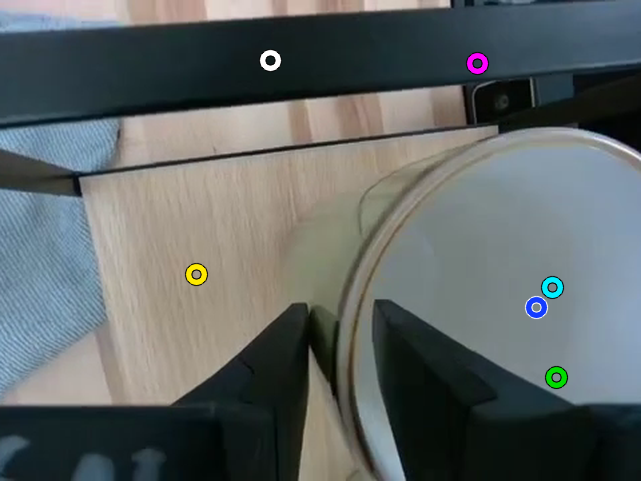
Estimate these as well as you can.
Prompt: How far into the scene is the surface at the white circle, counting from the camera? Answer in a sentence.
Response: That's 2.3 in.

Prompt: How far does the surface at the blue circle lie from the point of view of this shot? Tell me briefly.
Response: About 5.5 in.

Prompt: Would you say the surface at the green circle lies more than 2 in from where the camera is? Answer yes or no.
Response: Yes

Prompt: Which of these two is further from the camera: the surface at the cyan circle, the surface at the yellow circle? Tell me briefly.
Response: The surface at the yellow circle.

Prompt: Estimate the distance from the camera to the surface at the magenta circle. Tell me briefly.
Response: Depth: 2.6 in.

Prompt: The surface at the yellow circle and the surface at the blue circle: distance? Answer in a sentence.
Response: It's about 5.3 in.

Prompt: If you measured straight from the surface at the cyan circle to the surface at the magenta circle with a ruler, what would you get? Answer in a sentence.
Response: They're about 3.7 in apart.

